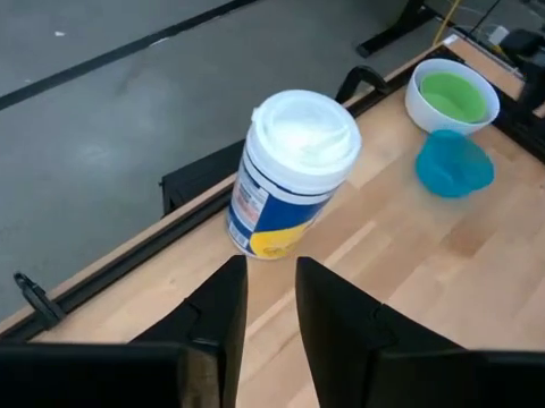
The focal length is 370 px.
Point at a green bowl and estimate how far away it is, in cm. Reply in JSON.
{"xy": [451, 94], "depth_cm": 67.4}
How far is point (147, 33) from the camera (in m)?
1.973
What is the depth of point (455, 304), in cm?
51.3
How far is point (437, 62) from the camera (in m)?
0.657
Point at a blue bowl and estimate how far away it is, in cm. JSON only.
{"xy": [453, 166], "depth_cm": 57.8}
